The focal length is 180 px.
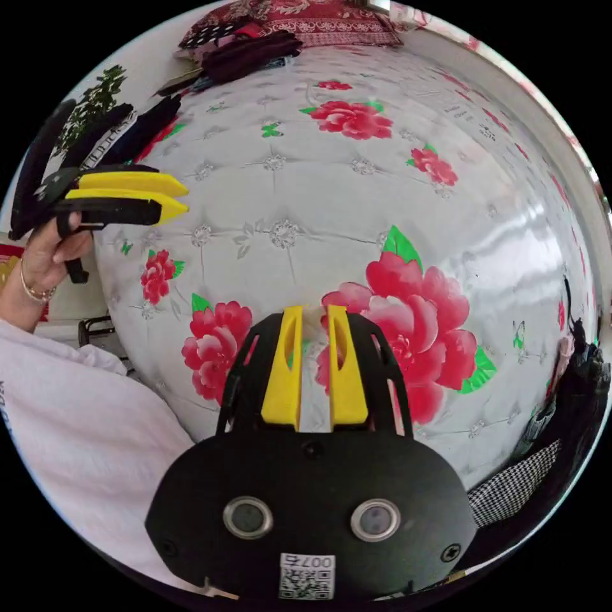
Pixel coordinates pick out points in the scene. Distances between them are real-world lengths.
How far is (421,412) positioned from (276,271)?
244 millimetres

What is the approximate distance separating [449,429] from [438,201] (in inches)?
12.33

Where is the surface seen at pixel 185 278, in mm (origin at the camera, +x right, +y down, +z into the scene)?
(-165, -46, 216)

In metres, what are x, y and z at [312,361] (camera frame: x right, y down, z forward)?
(0.008, 0.053, 0.190)

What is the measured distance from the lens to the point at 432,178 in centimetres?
18.3

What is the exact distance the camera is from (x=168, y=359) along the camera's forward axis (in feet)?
0.70

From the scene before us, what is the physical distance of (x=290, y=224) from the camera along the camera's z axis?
20.3cm

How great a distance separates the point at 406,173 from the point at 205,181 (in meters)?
0.31

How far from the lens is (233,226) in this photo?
21.2 cm

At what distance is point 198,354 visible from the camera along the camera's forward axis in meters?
0.21

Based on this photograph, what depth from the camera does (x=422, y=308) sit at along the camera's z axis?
179 mm

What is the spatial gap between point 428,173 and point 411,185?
52 millimetres

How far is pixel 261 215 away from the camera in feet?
0.68

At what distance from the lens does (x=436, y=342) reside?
17.4 cm

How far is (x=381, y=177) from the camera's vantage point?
191 mm

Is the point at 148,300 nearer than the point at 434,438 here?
No

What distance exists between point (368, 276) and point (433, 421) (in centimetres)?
20.0

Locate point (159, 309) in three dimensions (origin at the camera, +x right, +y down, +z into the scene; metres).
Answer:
(-0.217, -0.004, 0.219)

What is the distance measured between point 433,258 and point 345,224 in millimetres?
117
